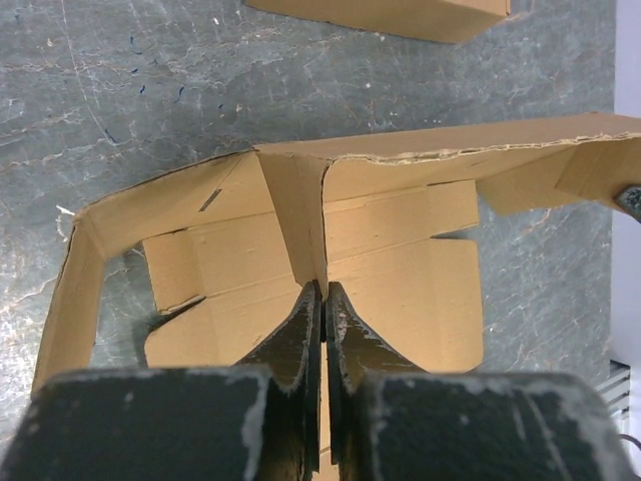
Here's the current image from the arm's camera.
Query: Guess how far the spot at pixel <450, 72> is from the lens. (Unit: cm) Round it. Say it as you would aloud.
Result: forty-four centimetres
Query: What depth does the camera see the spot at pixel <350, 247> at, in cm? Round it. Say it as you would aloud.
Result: thirty-nine centimetres
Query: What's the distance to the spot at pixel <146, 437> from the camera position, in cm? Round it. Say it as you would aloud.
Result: three centimetres
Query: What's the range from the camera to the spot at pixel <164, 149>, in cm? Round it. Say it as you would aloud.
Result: thirty centimetres
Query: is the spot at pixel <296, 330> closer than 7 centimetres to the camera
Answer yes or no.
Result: no
